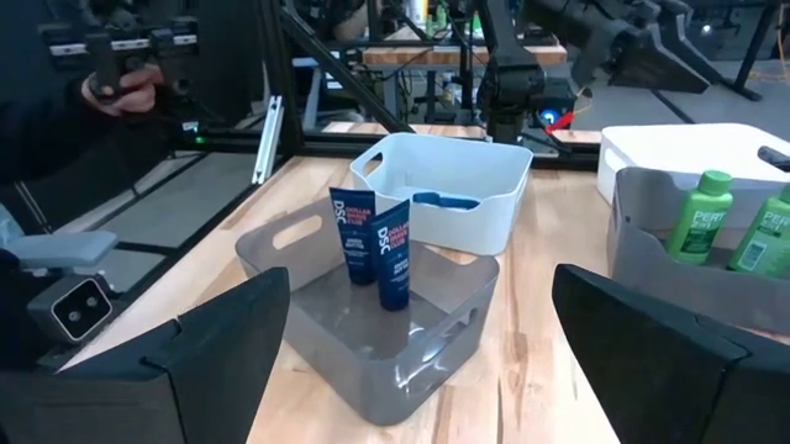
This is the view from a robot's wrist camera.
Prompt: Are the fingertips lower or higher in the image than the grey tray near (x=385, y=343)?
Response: higher

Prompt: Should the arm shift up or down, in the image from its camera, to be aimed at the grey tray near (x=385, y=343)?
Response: down

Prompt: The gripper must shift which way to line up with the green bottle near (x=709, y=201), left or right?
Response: right

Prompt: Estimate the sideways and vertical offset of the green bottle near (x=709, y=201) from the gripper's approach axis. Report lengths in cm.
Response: right by 28.2 / down by 5.9

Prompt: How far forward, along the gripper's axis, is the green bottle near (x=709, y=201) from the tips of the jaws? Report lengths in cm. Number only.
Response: 25.5

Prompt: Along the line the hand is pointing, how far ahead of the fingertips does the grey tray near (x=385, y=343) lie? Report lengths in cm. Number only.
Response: 18.9

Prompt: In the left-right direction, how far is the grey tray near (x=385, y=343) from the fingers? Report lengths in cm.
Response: left by 1.7

